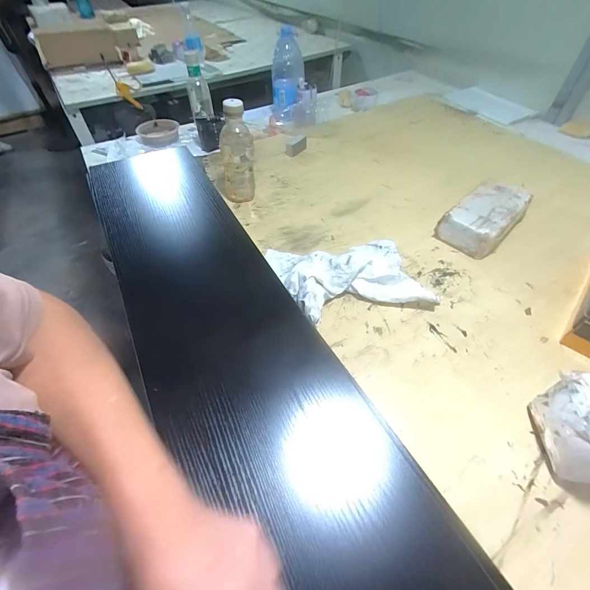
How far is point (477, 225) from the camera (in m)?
0.637
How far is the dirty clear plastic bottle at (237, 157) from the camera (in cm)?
71.0
